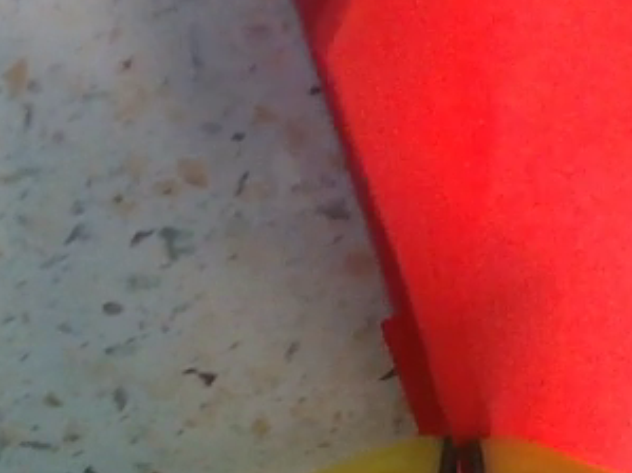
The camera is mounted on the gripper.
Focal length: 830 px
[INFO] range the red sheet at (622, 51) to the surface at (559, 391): 4.3 centimeters
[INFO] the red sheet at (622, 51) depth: 9.3 centimeters
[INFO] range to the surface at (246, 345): 9.4 centimeters
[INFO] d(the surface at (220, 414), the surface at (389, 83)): 4.1 centimeters
